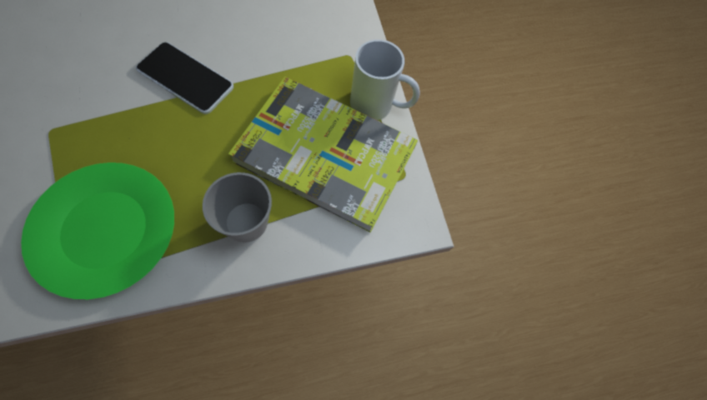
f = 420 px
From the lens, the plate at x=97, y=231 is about 57.9 cm away.
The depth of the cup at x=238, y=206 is 60.9 cm.
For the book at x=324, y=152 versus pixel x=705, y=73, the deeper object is pixel x=705, y=73.
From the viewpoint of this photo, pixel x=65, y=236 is 57.2 cm away.
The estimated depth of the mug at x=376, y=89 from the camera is 61.0 cm.
